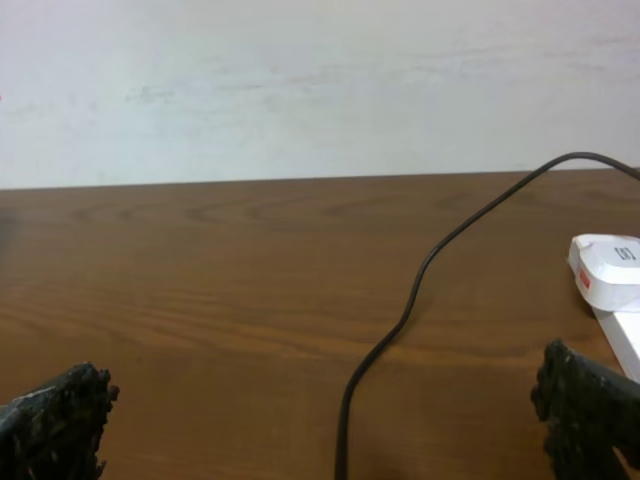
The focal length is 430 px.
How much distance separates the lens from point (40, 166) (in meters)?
0.741

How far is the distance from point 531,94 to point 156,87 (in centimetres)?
50.0

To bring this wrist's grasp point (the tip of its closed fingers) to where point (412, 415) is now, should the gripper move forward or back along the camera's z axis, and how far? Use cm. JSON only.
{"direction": "forward", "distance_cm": 18.8}

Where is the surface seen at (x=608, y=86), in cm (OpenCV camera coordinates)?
(33.0, -17.6, 49.7)

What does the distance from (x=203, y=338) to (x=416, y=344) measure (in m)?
0.179

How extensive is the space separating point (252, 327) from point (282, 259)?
0.106 meters

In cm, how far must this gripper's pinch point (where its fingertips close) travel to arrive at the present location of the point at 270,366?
25.1

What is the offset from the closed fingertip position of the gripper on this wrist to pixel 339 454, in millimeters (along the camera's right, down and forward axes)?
(14, 96, 169)

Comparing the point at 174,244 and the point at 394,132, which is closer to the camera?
the point at 174,244

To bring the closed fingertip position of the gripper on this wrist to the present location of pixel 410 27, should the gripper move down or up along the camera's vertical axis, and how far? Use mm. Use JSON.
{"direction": "up", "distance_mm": 285}

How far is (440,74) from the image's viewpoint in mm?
527

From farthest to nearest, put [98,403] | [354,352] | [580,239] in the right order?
[580,239]
[354,352]
[98,403]

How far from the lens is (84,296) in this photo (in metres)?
0.449

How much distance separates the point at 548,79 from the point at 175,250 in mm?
482

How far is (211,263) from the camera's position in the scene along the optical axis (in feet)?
1.557

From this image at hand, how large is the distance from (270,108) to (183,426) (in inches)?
17.03

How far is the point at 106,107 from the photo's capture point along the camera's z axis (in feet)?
2.139

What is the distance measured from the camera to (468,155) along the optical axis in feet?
1.872

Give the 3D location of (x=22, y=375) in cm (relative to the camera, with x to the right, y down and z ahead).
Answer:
(-25.4, 11.5, 35.9)

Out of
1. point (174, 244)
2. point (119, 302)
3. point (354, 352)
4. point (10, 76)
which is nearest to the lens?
point (354, 352)

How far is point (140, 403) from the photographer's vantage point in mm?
318

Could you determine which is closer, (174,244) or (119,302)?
(119,302)

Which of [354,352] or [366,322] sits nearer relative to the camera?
[354,352]

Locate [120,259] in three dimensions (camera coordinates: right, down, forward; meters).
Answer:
(-0.238, 0.023, 0.510)

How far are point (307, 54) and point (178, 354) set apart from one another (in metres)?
0.396

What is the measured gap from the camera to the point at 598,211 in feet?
1.531

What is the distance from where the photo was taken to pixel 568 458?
0.086m
